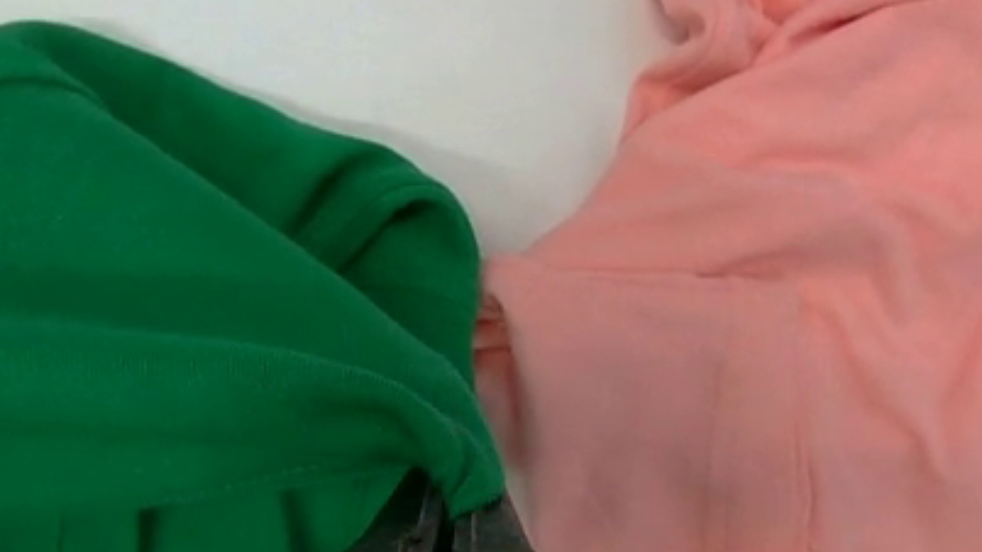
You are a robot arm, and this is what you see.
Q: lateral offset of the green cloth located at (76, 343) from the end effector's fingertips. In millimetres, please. Left by 77 mm
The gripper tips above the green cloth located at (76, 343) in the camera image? No
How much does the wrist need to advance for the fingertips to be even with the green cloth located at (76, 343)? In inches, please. 1.7 in
